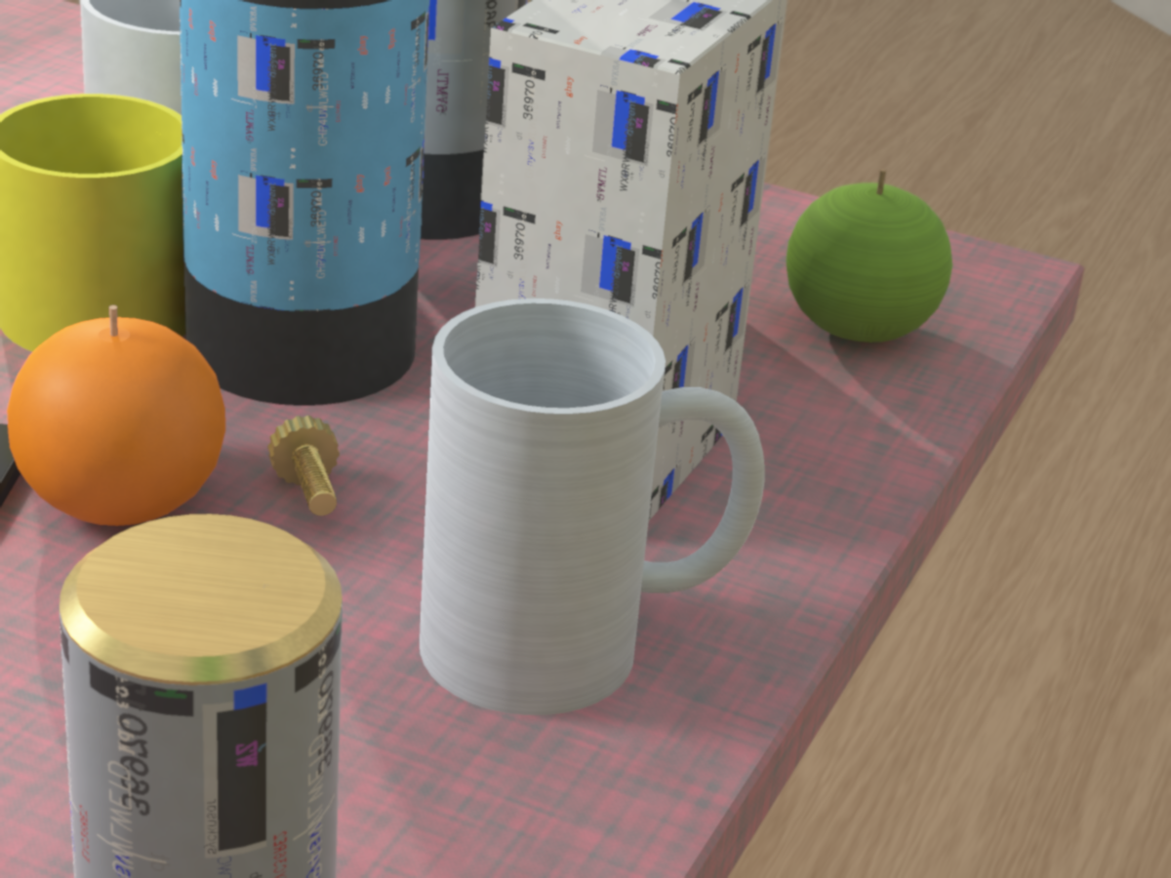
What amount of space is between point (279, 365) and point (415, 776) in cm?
21.7

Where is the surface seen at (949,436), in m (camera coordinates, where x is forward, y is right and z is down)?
(0.862, 0.138, -0.001)

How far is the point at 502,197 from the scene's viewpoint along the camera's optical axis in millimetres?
744

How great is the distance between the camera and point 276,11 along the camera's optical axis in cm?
76.5

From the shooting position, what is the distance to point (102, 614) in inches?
20.65

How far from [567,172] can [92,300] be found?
0.712 ft

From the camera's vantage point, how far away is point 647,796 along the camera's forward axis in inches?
26.43

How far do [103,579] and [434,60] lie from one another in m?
0.436

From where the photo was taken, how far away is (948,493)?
2.778 feet

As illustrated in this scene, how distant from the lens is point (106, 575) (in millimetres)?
538

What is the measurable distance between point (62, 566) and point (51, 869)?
14.6 centimetres

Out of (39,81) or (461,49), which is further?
(39,81)

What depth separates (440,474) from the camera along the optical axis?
2.213 feet

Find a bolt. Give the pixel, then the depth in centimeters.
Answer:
(306,459), 78.3 centimeters

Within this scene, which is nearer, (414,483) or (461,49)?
(414,483)

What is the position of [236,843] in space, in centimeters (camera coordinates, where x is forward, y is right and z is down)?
(54.0, -8.3, 9.6)

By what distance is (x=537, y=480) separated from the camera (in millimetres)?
655
